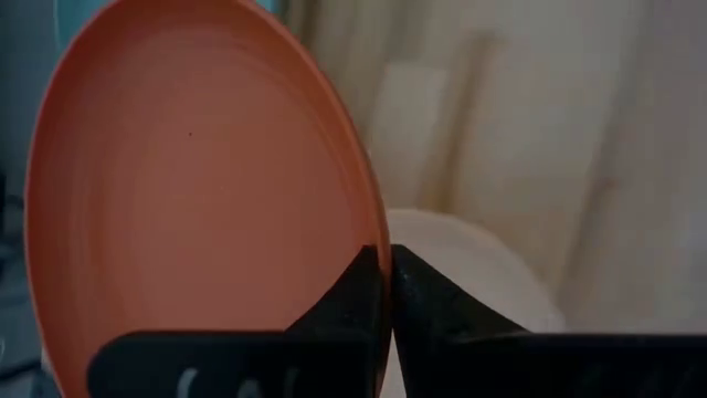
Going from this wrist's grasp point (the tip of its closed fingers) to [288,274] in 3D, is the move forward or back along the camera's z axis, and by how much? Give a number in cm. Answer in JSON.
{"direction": "forward", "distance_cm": 2.3}

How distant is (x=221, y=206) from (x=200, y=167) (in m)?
0.02

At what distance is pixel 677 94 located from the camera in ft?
0.60

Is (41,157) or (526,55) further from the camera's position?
(526,55)

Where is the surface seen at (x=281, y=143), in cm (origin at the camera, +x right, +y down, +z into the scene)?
(-2.7, -2.1, 12.9)

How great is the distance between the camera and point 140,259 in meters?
0.16

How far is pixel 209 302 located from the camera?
0.485 feet

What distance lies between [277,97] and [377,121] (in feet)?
0.40

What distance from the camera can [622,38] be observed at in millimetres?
191

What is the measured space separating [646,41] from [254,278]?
230 millimetres

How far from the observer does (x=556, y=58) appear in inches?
7.96

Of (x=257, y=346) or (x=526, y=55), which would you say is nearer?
(x=257, y=346)

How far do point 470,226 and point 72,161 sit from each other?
212mm

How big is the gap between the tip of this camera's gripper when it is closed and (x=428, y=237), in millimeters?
125

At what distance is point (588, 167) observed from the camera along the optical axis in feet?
0.65

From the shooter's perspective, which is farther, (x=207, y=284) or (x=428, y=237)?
(x=428, y=237)

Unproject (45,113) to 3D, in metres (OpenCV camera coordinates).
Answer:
(-0.138, -0.040, 0.157)

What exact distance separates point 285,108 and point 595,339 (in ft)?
0.37

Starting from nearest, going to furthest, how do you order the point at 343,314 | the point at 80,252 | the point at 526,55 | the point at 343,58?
the point at 343,314
the point at 80,252
the point at 526,55
the point at 343,58

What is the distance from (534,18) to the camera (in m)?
0.21

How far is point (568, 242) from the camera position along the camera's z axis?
20.2 centimetres

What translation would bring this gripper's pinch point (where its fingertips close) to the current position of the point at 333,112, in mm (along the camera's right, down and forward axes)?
(-17, -47, 3)

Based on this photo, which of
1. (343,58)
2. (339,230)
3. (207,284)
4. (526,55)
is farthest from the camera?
(343,58)

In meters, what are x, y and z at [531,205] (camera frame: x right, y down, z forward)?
(0.103, 0.002, 0.208)

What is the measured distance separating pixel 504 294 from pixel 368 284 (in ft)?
0.54

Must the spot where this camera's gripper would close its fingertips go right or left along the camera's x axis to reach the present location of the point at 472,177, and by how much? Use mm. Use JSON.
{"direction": "right", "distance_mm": 61}

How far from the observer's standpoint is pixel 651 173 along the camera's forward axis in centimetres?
18.8
